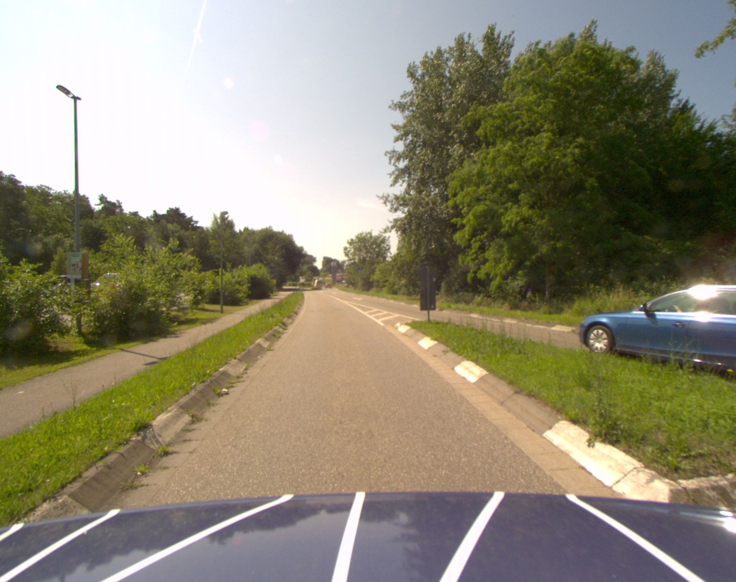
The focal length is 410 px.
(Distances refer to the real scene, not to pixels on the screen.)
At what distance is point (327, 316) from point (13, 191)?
252 feet

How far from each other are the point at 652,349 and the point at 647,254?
13232mm

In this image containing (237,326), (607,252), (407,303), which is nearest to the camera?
(237,326)

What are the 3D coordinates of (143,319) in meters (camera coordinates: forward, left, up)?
(14.34, 7.94, -1.01)

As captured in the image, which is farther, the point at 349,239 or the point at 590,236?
the point at 349,239

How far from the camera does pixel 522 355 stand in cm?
731

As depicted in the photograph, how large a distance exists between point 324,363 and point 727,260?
55.1 feet

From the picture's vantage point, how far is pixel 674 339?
6.53 m

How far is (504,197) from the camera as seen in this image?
25.4 metres

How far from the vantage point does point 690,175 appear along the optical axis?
22411 mm

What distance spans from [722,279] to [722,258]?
0.81 metres

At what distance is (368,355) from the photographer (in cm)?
922

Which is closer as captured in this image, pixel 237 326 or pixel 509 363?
pixel 509 363

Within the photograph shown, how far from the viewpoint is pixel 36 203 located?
77.2 m

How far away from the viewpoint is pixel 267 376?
7430 millimetres

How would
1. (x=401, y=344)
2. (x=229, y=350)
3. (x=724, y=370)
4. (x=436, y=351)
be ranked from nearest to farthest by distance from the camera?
(x=724, y=370) → (x=436, y=351) → (x=229, y=350) → (x=401, y=344)

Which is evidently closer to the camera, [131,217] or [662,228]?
[662,228]

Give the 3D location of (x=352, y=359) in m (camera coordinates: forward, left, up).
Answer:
(8.72, 0.35, -1.45)

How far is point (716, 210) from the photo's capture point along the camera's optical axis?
2159 centimetres

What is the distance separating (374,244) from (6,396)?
6517 centimetres

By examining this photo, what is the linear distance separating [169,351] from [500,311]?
52.0 ft

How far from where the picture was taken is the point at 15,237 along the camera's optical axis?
68.9 m

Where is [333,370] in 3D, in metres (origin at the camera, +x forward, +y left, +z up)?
(7.81, 0.67, -1.50)
